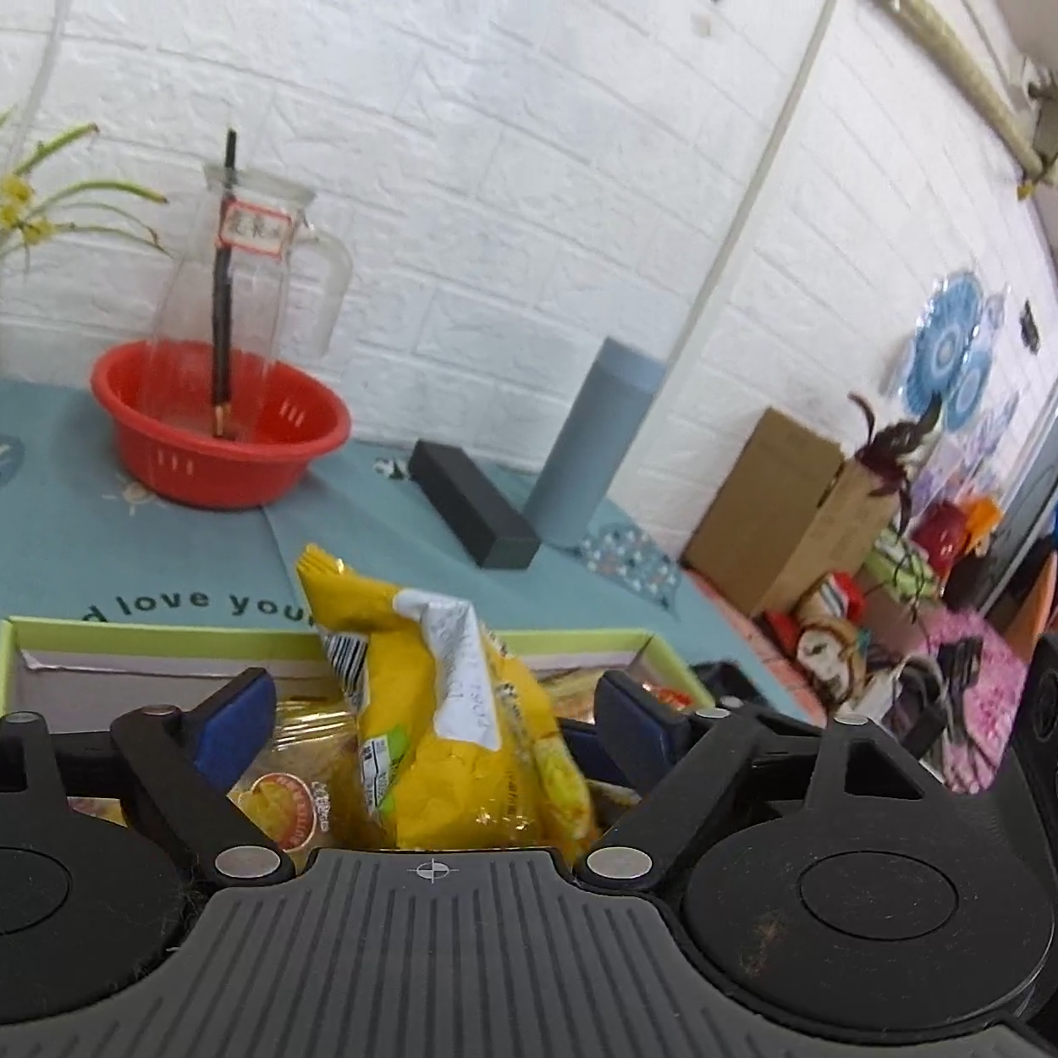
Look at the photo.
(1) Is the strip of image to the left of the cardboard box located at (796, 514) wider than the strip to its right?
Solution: yes
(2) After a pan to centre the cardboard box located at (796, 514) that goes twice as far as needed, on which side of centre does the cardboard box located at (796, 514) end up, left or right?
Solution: left
